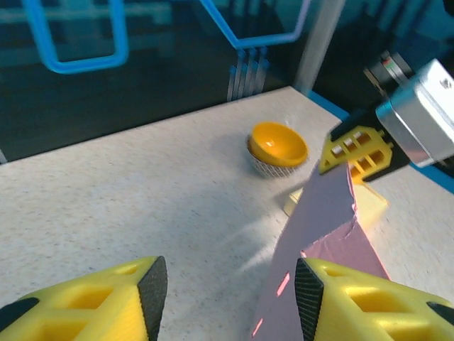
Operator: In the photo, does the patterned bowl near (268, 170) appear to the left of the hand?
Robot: no
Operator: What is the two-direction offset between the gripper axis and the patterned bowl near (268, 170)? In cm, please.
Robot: right: 6.6 and down: 15.3
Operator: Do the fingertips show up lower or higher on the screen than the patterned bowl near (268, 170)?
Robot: lower
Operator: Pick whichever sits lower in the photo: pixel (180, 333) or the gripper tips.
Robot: pixel (180, 333)
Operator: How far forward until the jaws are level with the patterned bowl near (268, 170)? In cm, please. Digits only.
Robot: 37.4
